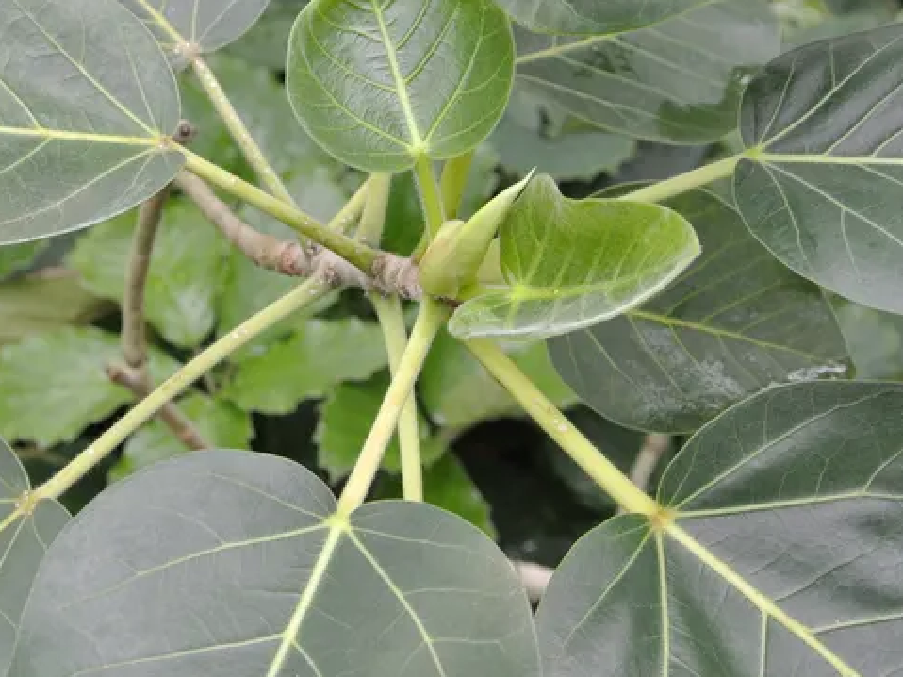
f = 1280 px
Before the grasp: does the brown stem near (298, 253) fit within a 2 cm grip aperture? Yes or no? -> yes
how wide the leaf petiole near (564, 432) is? -> That'd be about 0.6 cm.
The pointed bud sheath — depth? -> Somewhere near 29.8 cm.
